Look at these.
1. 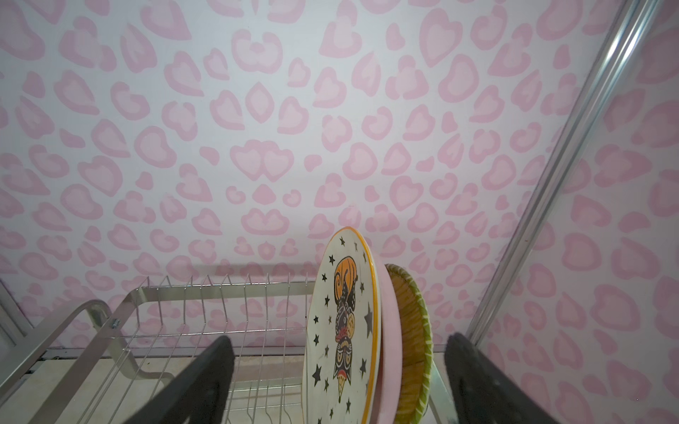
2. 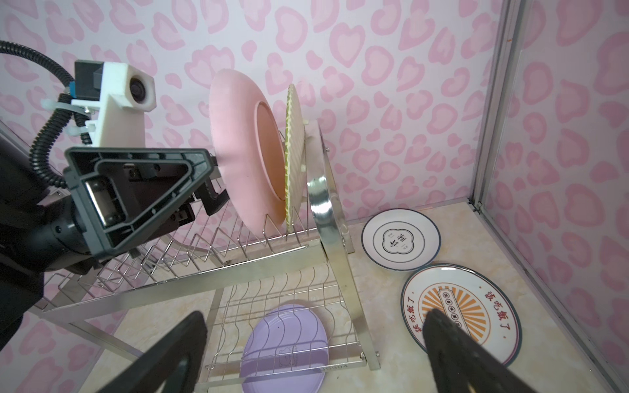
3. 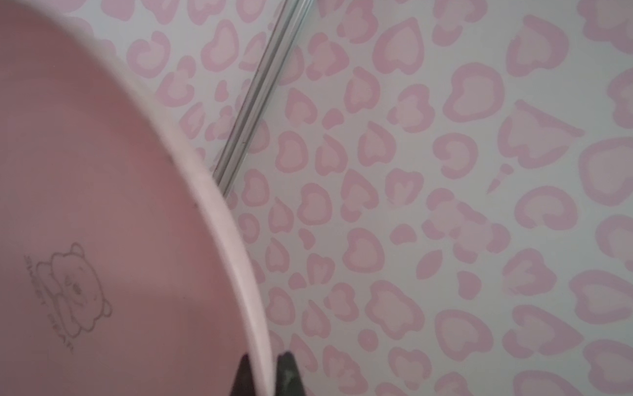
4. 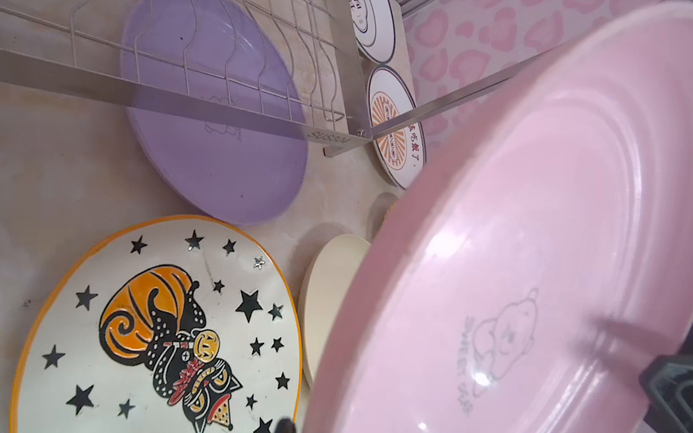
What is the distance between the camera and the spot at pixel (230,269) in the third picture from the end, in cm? The range from the camera to the spot at pixel (230,269) in the third picture from the end is 23.0 centimetres.
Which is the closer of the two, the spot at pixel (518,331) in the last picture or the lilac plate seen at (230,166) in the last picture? Between the spot at pixel (518,331) in the last picture and the lilac plate seen at (230,166) in the last picture, the lens is nearest to the spot at pixel (518,331) in the last picture.
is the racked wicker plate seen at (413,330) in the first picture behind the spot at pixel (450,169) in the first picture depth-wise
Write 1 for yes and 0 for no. 0
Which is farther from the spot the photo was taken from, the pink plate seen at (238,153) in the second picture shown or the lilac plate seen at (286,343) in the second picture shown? Between the pink plate seen at (238,153) in the second picture shown and the lilac plate seen at (286,343) in the second picture shown, the more distant from the lens is the lilac plate.
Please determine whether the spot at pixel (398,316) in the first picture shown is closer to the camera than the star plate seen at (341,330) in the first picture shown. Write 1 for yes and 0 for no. 1
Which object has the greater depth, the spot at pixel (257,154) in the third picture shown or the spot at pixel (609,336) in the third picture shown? Comparing the spot at pixel (609,336) in the third picture shown and the spot at pixel (257,154) in the third picture shown, the more distant object is the spot at pixel (257,154) in the third picture shown.
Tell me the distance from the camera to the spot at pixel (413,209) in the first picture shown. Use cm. The spot at pixel (413,209) in the first picture shown lies at roughly 53.5 centimetres from the camera.
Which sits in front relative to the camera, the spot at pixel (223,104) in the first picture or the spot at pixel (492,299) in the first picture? Out of the spot at pixel (223,104) in the first picture and the spot at pixel (492,299) in the first picture, closest to the camera is the spot at pixel (223,104) in the first picture.
